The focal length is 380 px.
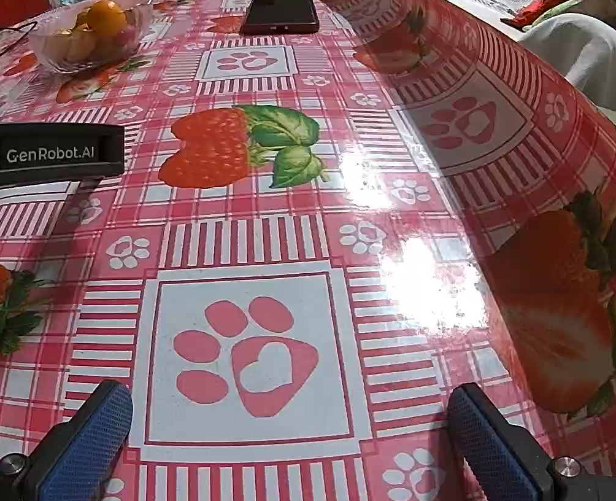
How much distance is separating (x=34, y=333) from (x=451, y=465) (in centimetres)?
15.5

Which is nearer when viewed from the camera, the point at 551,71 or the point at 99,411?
the point at 99,411

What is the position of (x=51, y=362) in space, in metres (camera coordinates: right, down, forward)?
(-0.092, 0.039, 0.109)

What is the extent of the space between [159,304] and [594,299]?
16.3cm

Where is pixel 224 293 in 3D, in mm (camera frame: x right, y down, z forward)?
(-30, 15, 134)

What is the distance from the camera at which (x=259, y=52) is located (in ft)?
0.940

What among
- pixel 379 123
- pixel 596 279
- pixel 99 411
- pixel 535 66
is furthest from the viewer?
pixel 379 123

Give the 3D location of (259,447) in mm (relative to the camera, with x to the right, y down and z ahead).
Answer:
(-14, 57, 99)

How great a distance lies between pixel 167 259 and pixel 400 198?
0.345 feet

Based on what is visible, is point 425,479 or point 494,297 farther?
point 494,297

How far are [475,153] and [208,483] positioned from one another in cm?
18.9

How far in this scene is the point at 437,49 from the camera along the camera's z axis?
237 mm

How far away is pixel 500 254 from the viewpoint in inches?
5.77

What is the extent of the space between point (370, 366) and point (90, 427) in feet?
0.283

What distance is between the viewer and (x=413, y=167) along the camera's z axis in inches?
7.33

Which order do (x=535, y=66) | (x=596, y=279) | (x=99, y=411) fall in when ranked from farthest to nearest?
(x=535, y=66), (x=596, y=279), (x=99, y=411)

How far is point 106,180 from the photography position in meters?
0.173

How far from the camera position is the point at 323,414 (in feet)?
0.353

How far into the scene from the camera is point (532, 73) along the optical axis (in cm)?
14.7

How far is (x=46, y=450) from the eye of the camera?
62mm

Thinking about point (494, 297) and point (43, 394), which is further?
point (494, 297)

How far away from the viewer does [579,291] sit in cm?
11.9

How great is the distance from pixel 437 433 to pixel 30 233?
0.627 ft
